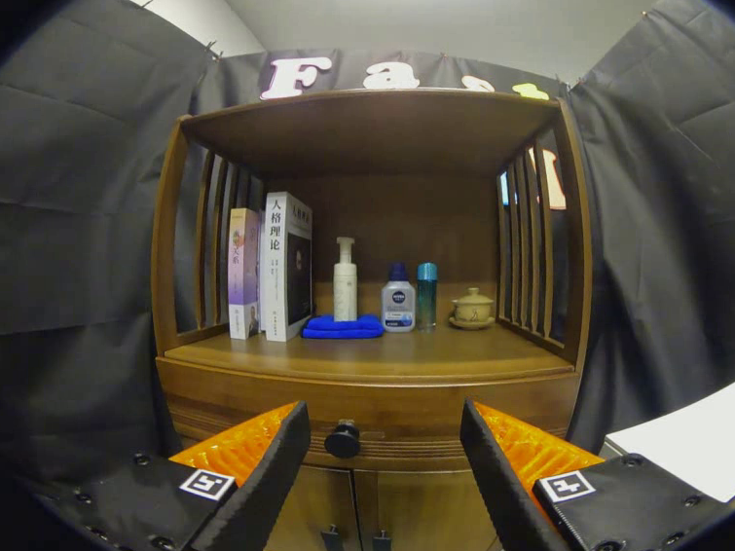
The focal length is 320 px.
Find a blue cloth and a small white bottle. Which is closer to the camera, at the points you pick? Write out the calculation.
Blue cloth: at (323, 327), depth ≈ 51.2 cm
Small white bottle: at (397, 293), depth ≈ 56.5 cm
Depths: 51.2 < 56.5
Answer: blue cloth
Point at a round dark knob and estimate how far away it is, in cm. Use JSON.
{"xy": [345, 436], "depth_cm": 28.2}
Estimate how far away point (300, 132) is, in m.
0.44
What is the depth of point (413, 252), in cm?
68.3
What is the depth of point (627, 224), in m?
0.91
